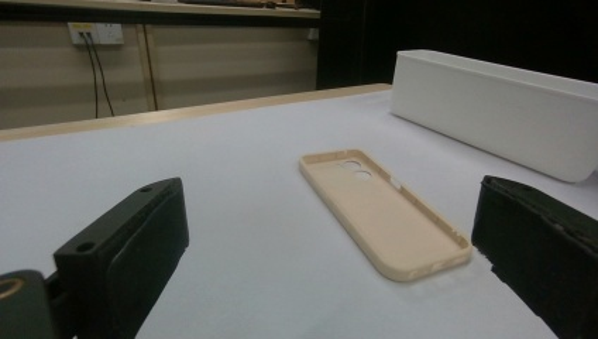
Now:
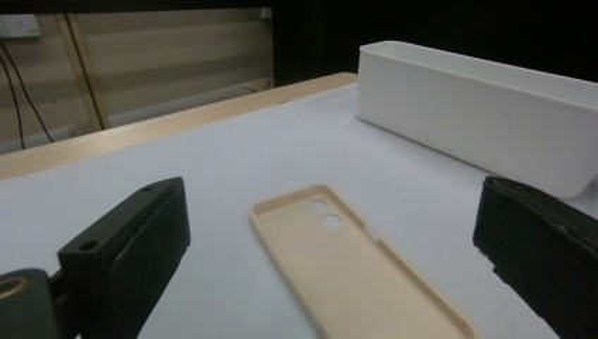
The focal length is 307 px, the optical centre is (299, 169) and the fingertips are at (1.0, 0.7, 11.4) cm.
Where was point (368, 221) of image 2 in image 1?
[393, 174]
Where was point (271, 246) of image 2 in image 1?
[316, 181]
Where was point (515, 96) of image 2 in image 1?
[525, 90]
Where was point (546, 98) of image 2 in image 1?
[552, 91]
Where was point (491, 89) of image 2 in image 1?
[505, 84]
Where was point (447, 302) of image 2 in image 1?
[451, 226]
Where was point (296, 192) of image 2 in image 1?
[336, 152]
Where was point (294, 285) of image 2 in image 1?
[337, 210]
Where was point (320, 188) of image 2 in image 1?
[356, 152]
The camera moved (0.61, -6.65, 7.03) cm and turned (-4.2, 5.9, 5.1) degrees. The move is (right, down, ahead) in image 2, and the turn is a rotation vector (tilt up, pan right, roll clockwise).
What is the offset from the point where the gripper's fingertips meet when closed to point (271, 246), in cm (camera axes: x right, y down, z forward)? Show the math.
In image 1: (316, 181)
Lens distortion: small
With the camera's turn undone = (316, 181) rotated by (4.2, -5.9, -5.1) degrees = (284, 158)
Shift in y = 158 − 246 = -88 px
Pixels from centre = 158 − 169 = -11 px
Depth = (focal length × move down − pixels from centre × move ahead) / shift = (307 × (-6.65) − (-11) × 7.03) / (-88) = (-2041.55 − (-77.33)) / (-88) = -1964.22 / (-88) = 22.3 cm
Right of the camera = (x − centre x) × depth / focal length = (271 − 299) × 22.3 / 307 = -2.0 cm
Down from the camera = (y − centre y) × depth / focal length = (246 − 169) × 22.3 / 307 = 5.6 cm
Offset = (right, down, depth) − fingertips = (-2.0, 5.6, 22.3) − (1.0, 0.7, 11.4) = (-3.0, 4.9, 10.9) cm
Would the fingertips close on that exact spot? no
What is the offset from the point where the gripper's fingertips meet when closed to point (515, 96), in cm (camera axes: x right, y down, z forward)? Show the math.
In image 1: (525, 90)
Lens distortion: small
With the camera's turn undone = (525, 90) rotated by (4.2, -5.9, -5.1) degrees = (476, 54)
Shift in y = 54 − 96 = -42 px
Pixels from centre = 54 − 169 = -115 px
Depth = (focal length × move down − pixels from centre × move ahead) / shift = (307 × (-6.65) − (-115) × 7.03) / (-42) = (-2041.55 − (-808.45)) / (-42) = -1233.1 / (-42) = 29.4 cm
Right of the camera ≈ 21.0 cm
Down from the camera ≈ -7.0 cm
Offset = (right, down, depth) − fingertips = (21.0, -7.0, 29.4) − (1.0, 0.7, 11.4) = (20.0, -7.7, 18.0) cm
Would the fingertips close on that exact spot? no
